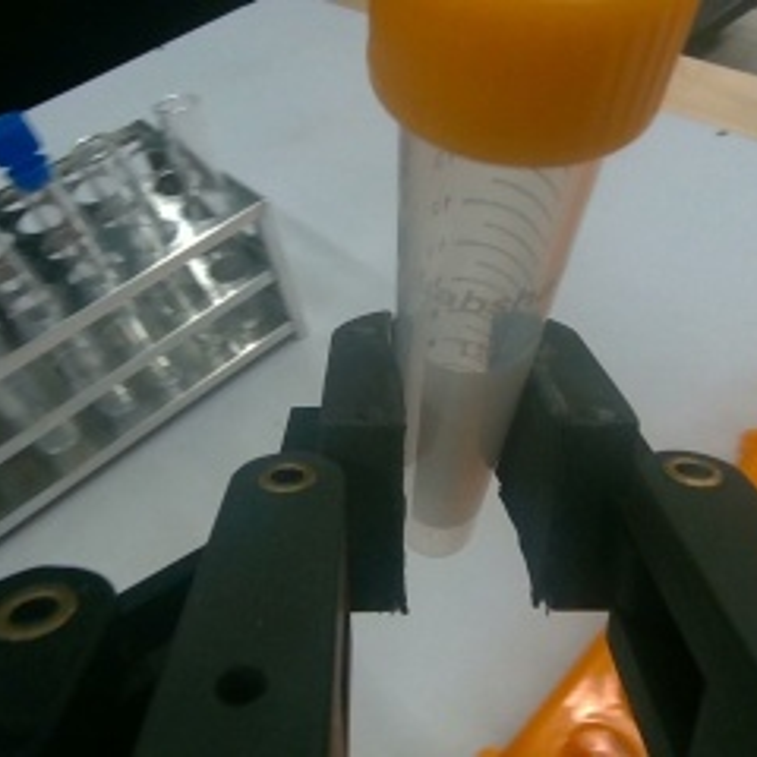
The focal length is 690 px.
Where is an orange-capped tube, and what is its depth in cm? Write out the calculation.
Position in the image: (518, 80)
Edges: (373, 83), (667, 83)
Span in the image = 667 − 373 = 294 px
Physical span ≈ 2.1 cm
Depth = focal length × physical span ÷ span in the image = 690 × 2.1 ÷ 294 = 4.9 cm
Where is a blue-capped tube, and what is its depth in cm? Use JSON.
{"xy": [29, 304], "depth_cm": 23.3}
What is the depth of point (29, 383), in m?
0.246
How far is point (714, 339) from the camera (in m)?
0.280
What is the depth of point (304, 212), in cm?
36.8
